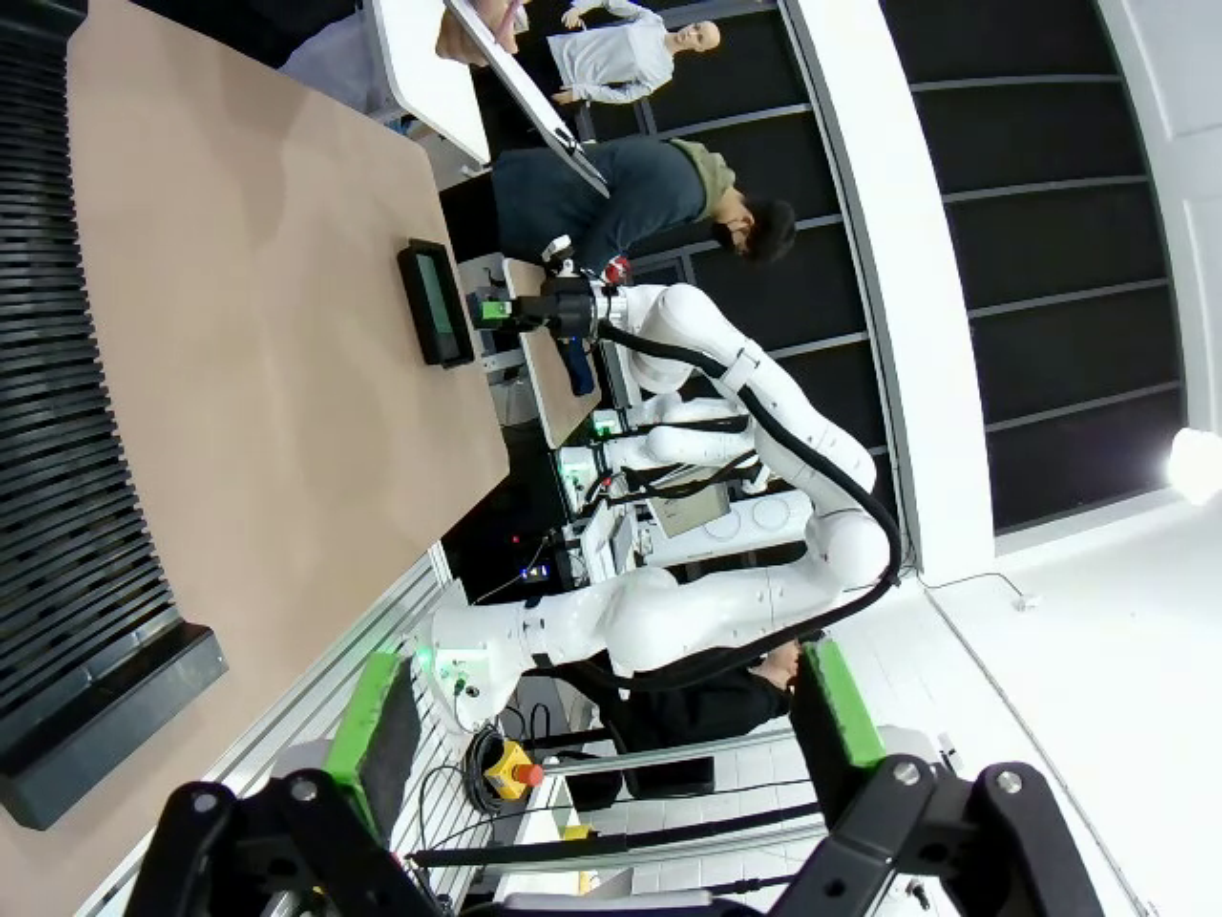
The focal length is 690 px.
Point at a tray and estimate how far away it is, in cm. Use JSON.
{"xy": [407, 268], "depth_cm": 89.7}
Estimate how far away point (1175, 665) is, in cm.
277.2
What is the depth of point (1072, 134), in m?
3.91
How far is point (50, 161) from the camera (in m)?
0.30
